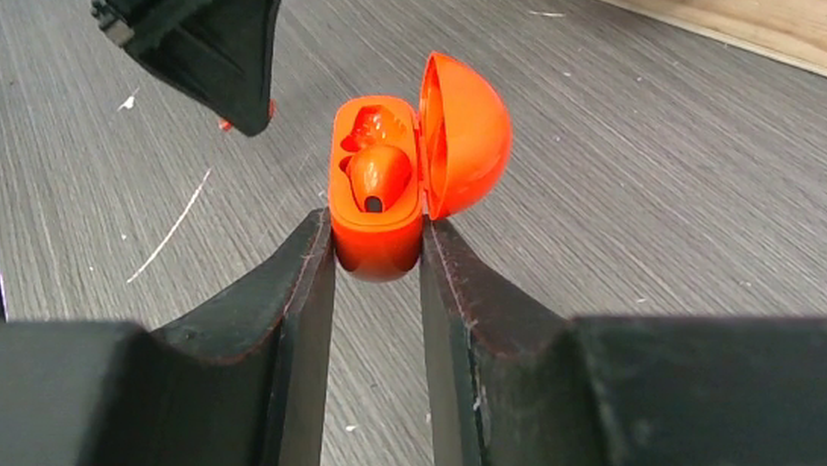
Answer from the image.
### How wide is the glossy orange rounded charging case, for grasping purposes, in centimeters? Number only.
4.6

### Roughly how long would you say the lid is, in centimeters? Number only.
3.1

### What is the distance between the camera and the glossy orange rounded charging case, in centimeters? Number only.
12.7

